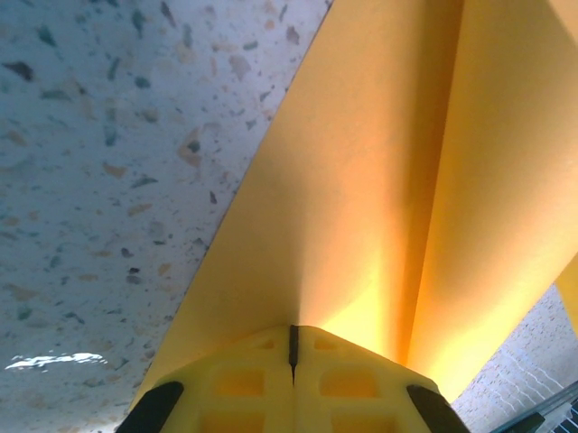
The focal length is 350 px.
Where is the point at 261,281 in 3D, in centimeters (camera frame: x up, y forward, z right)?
(-1.5, 7.8, -0.6)

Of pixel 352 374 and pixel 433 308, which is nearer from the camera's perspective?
pixel 352 374

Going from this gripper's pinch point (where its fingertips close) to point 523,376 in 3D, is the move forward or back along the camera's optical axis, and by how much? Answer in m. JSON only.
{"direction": "forward", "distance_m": 0.180}

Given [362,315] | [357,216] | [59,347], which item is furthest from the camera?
[362,315]

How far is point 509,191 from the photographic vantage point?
0.253 feet

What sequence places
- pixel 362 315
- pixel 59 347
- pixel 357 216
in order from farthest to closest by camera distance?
pixel 362 315 > pixel 357 216 > pixel 59 347

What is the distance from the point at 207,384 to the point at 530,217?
3.06 inches

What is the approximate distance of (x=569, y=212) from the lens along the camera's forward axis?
0.258 ft

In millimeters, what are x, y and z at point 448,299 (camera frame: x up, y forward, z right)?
(-24, 100, 46)

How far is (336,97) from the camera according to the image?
0.211 ft

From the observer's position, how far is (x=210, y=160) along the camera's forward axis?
2.32 inches

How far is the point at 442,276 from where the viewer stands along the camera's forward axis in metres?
0.098

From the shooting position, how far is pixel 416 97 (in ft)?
0.240

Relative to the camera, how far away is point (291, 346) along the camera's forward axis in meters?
0.076

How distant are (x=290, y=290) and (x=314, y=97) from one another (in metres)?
0.045

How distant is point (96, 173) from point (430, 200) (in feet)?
0.255

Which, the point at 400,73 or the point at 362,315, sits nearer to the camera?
the point at 400,73

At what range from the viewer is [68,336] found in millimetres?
62

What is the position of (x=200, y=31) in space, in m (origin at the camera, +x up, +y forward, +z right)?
(0.026, 0.049, -0.012)

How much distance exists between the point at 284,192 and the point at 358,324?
0.058 metres

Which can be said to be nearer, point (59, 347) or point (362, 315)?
point (59, 347)

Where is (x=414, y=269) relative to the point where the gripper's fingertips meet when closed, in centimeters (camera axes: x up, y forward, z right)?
(1.8, 1.2, 3.6)

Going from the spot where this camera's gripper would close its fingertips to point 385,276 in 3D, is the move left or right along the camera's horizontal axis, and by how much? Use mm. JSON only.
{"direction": "right", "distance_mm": 26}

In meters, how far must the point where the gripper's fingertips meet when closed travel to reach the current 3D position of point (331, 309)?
0.014

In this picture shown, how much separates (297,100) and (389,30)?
2.1 cm

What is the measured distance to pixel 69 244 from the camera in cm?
5.4

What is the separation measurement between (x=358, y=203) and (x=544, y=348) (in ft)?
0.893
